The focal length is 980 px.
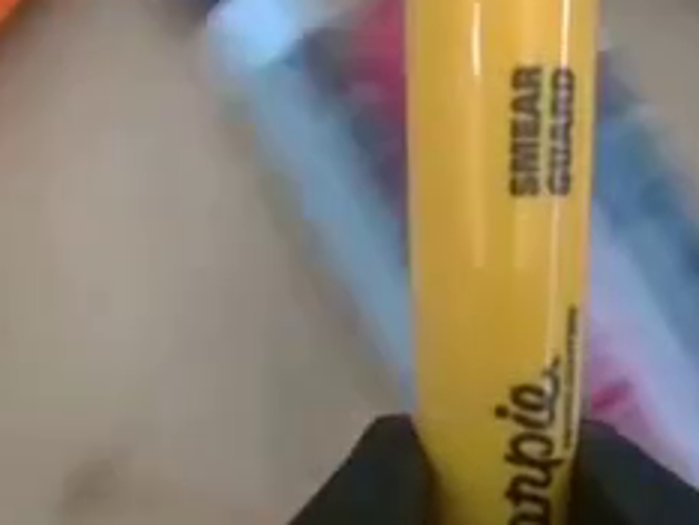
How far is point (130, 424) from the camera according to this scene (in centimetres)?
16.4

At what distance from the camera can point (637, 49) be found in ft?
0.62

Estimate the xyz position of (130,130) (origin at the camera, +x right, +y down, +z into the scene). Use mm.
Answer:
(-38, -23, 173)

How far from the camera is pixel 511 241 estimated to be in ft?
0.30

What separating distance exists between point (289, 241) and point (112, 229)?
30 mm

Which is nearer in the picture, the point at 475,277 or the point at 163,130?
the point at 475,277

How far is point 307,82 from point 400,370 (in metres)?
0.05

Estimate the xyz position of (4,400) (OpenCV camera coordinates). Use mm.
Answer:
(-57, 23, 162)

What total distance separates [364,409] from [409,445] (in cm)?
7.1

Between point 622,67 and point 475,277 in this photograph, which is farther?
point 622,67

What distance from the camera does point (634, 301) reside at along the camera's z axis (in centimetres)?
16.5

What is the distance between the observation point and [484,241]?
9.1 centimetres

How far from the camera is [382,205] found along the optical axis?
16.0cm

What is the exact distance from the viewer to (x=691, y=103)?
0.19 meters

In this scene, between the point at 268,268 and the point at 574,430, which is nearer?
the point at 574,430

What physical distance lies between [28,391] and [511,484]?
0.10 meters

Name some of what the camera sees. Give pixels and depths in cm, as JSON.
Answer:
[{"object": "yellow marker", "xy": [502, 238], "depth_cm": 9.0}]

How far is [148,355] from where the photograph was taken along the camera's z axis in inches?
6.56
